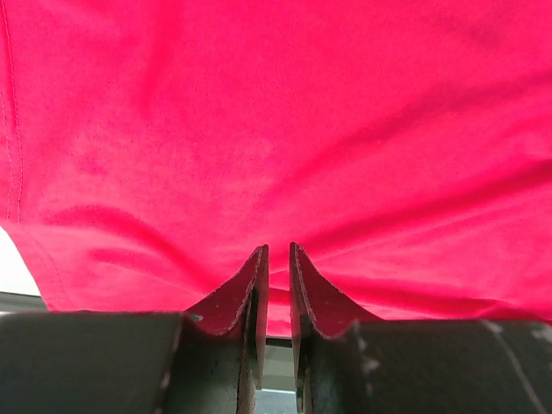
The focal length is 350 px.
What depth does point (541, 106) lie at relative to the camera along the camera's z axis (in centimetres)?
17.0

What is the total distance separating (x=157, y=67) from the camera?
0.535 feet

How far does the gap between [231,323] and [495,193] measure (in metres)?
0.20

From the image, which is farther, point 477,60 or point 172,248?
point 172,248

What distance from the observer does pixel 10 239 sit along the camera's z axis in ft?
0.83

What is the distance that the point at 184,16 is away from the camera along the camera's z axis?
14.7 cm

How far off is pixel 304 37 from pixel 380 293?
8.39 inches

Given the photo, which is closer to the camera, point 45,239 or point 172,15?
point 172,15

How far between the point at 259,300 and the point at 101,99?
138mm

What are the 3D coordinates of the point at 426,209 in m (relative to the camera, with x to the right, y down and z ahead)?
(0.096, 0.001, 0.219)

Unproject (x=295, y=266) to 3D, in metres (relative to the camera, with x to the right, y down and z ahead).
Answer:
(0.007, 0.020, 0.117)

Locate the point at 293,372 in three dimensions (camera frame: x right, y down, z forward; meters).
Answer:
(0.021, 0.196, 0.404)

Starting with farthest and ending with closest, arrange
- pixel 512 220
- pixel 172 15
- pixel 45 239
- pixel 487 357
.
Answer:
pixel 45 239 > pixel 512 220 > pixel 172 15 > pixel 487 357

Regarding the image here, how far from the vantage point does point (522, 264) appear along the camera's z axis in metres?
0.26

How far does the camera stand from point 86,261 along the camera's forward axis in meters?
0.27

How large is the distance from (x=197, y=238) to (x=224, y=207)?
0.04 m

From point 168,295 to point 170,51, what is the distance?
0.21 meters

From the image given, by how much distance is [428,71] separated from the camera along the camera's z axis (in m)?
0.16

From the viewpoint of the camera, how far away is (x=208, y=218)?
232 millimetres

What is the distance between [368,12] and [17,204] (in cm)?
23.4

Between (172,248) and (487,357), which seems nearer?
(487,357)

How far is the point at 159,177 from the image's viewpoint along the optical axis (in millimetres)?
209

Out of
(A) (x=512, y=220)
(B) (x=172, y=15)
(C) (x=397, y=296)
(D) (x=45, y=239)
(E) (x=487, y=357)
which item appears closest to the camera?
(E) (x=487, y=357)
